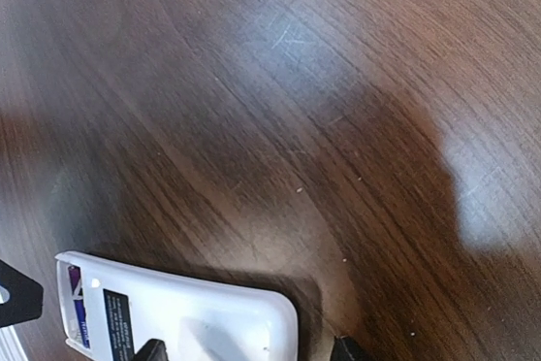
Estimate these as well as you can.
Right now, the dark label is 63 millimeters from the gripper tips.
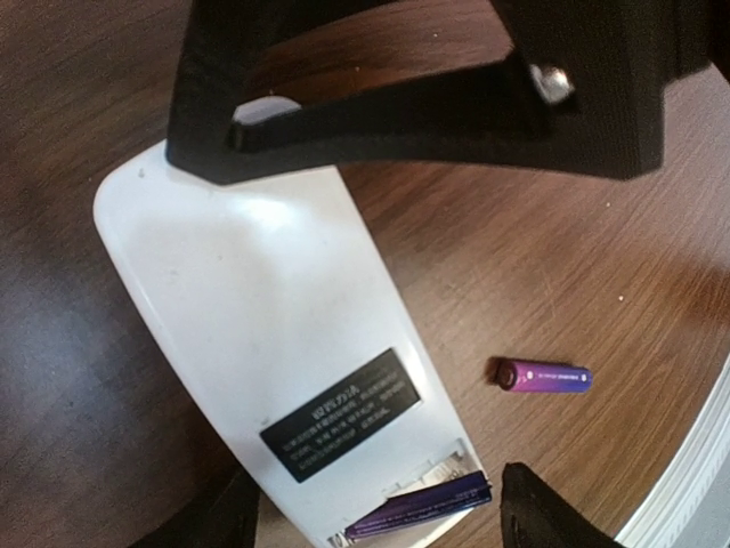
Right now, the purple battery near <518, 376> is 56 millimeters from the gripper tips.
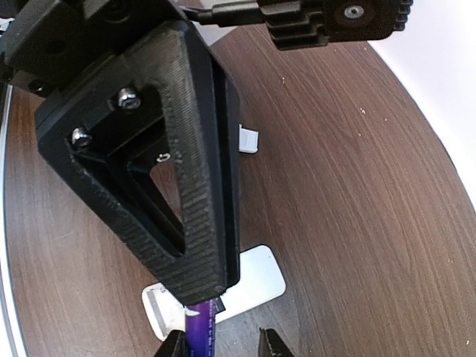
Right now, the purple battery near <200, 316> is 22 millimeters from the gripper tips.
